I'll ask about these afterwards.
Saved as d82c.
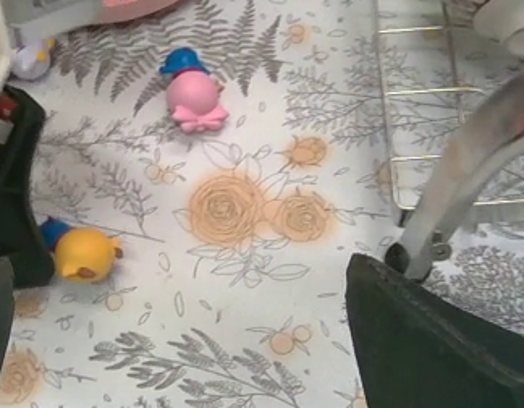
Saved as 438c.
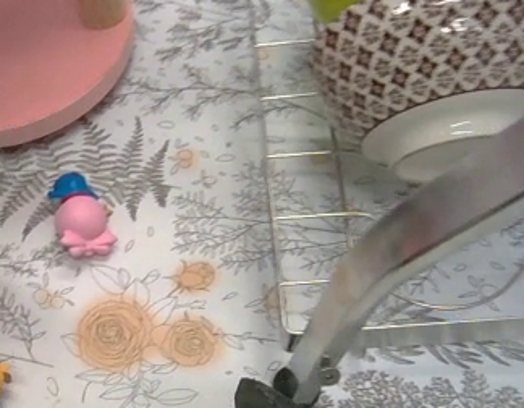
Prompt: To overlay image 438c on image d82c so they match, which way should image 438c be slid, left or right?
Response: right

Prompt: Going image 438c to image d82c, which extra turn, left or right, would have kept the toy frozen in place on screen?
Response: right

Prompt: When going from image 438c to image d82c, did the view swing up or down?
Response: down

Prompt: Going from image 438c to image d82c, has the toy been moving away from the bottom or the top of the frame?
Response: the bottom

